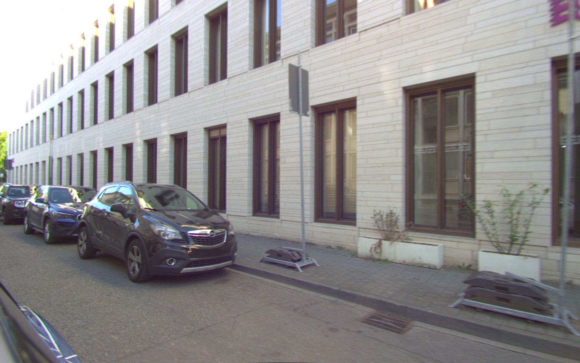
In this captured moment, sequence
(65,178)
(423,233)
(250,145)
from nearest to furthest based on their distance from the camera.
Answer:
(423,233), (250,145), (65,178)

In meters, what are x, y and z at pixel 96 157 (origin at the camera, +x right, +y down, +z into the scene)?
(-11.80, -1.39, 18.84)

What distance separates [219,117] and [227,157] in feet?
4.77

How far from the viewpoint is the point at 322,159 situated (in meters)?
8.13

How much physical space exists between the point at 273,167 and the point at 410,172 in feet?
13.7

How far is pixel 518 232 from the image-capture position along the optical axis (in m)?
5.12

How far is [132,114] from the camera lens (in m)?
14.8

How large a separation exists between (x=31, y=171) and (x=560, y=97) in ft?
126

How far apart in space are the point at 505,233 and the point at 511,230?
109mm

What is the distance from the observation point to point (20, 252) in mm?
7143

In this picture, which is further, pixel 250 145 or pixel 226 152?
pixel 226 152

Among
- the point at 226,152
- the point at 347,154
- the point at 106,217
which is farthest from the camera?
the point at 226,152

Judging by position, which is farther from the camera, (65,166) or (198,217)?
(65,166)

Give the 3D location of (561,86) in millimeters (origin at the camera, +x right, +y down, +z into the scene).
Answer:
(4605, -1511, 5022)

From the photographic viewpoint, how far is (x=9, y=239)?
9034mm

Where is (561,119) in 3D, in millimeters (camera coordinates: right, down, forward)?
(4549, -985, 4975)

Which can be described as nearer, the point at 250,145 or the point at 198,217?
the point at 198,217

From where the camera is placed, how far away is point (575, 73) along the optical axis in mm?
3250

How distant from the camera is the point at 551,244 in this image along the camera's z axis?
4.86 m

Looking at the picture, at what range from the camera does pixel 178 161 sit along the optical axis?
1274 cm

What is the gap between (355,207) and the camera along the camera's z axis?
7.53 meters

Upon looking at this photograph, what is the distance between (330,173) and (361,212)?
5.03 ft

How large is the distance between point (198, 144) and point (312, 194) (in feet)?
17.5
